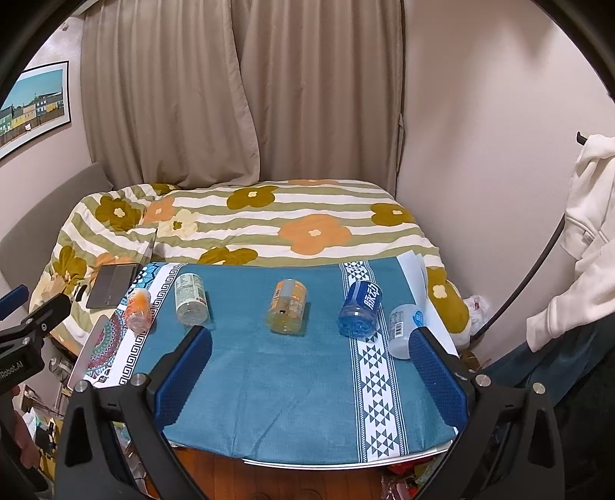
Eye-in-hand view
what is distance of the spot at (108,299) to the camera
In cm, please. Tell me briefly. The spot at (108,299) is at a depth of 65.1 cm.
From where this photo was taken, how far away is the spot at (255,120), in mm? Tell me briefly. The camera is separated from the spot at (255,120) by 1213 mm.
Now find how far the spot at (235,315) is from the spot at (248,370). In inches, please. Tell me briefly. The Euclidean distance from the spot at (248,370) to the spot at (235,315) measures 4.8 in.
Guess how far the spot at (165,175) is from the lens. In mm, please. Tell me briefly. The z-distance from the camera to the spot at (165,175) is 1407 mm.
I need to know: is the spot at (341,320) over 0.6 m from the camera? No
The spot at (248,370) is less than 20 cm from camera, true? No
